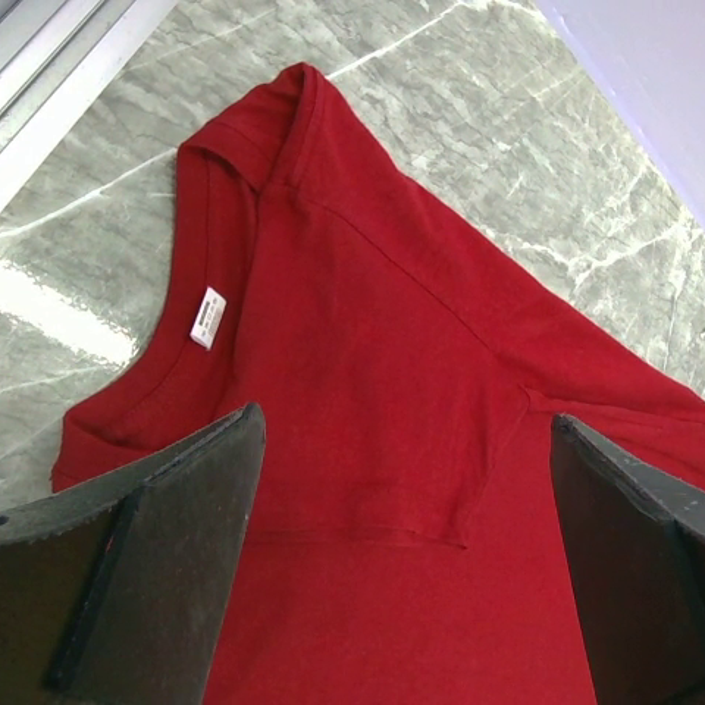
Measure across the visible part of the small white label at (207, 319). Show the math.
Physical size ≈ 2.7 cm
Edges: (199, 343), (218, 292)
Size in pixels = √((218 - 199)² + (343 - 292)²) = 54 px
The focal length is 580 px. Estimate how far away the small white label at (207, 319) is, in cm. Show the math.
Depth = focal length · physical size / size in pixels = 580 · 2.7 / 54 = 29.0 cm
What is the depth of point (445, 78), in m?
0.39
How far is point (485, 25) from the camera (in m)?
0.41
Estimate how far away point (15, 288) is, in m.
0.25
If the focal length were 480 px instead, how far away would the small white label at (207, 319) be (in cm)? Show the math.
Depth = focal length · physical size / size in pixels = 480 · 2.7 / 54 = 24.0 cm
